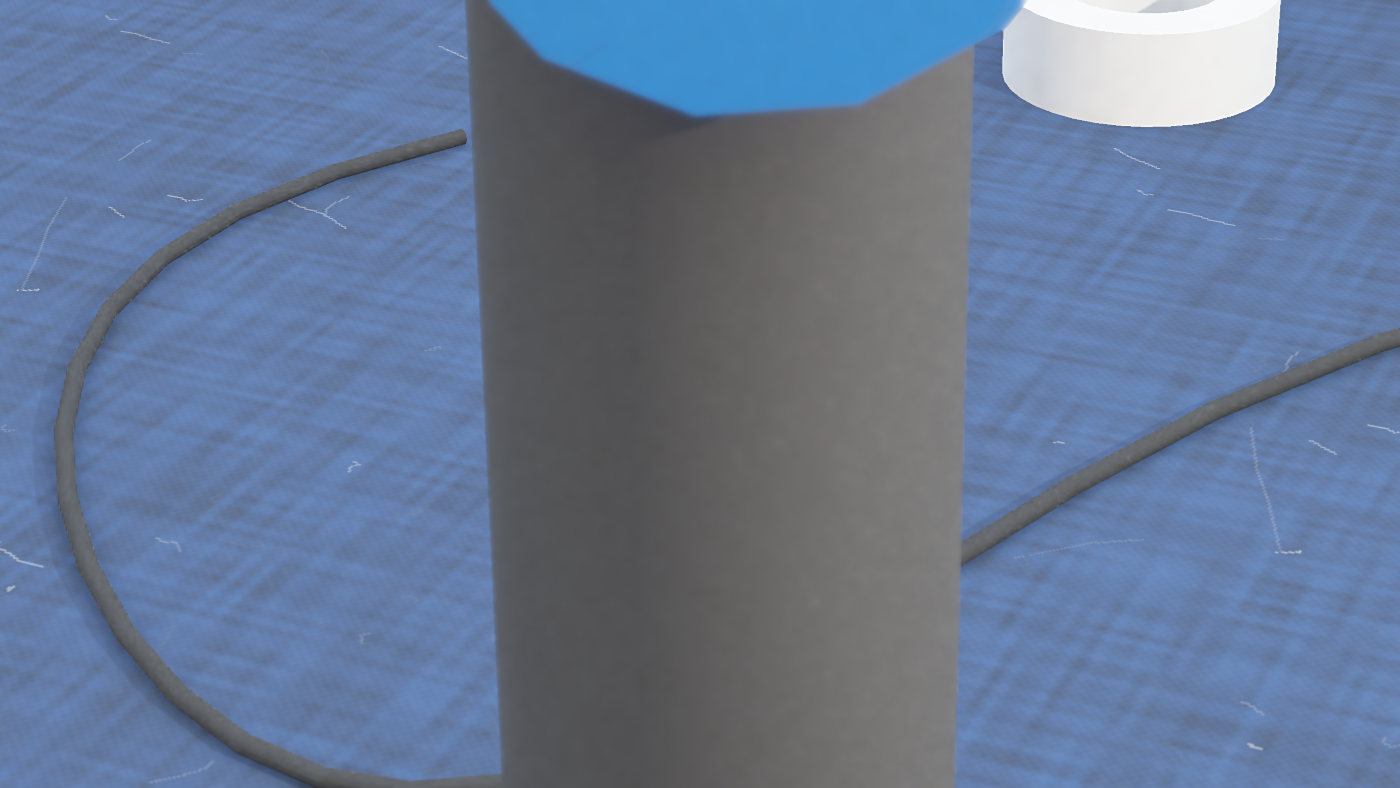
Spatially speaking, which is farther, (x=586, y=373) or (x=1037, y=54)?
(x=1037, y=54)

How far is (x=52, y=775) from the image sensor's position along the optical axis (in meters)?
0.459

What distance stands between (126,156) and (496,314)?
37.3 centimetres

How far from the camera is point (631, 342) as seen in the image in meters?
0.277

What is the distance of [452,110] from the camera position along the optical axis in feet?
2.185

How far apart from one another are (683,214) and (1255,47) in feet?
1.328

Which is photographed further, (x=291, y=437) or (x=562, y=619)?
(x=291, y=437)

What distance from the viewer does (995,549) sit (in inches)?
20.09

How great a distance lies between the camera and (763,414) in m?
0.278

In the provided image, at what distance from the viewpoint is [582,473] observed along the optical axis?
28.5 cm

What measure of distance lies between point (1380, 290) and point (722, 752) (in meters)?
0.321

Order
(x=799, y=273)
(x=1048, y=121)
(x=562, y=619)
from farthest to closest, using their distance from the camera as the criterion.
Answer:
1. (x=1048, y=121)
2. (x=562, y=619)
3. (x=799, y=273)

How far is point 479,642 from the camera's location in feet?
1.603

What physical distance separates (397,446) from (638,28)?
296 millimetres

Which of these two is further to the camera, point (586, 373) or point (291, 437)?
point (291, 437)

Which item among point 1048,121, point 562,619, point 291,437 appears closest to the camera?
point 562,619

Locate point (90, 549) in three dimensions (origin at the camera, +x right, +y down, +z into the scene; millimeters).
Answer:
(-91, 23, 508)

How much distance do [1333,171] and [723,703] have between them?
14.54 inches

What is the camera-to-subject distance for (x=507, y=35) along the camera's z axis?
272mm

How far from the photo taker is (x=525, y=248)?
280mm

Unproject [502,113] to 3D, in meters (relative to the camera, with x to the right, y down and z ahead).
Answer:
(-0.016, -0.023, 0.276)

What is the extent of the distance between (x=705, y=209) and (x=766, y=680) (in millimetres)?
45

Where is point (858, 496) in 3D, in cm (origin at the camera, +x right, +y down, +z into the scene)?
(1.3, 0.9, 28.5)
